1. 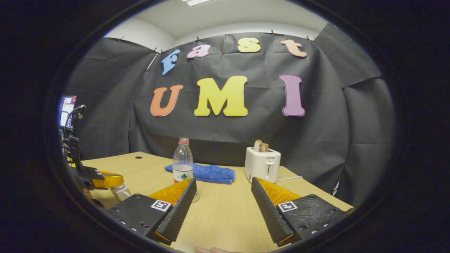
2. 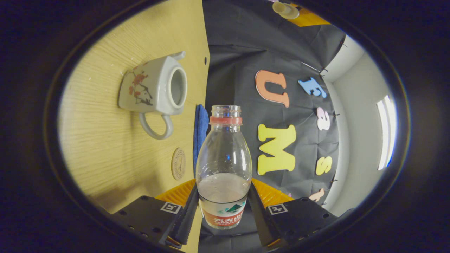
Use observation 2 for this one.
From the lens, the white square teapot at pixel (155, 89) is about 8 cm away.
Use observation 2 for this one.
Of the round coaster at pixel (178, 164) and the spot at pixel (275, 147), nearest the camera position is the round coaster at pixel (178, 164).
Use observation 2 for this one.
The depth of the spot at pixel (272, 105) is 76 cm.
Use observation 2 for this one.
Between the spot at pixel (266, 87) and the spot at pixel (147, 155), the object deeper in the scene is the spot at pixel (266, 87).
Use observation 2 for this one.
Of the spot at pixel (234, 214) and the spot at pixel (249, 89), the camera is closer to the spot at pixel (234, 214).
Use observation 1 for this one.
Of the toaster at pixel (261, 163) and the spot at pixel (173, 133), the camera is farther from the spot at pixel (173, 133).
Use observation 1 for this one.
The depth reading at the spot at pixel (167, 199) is 8 cm.
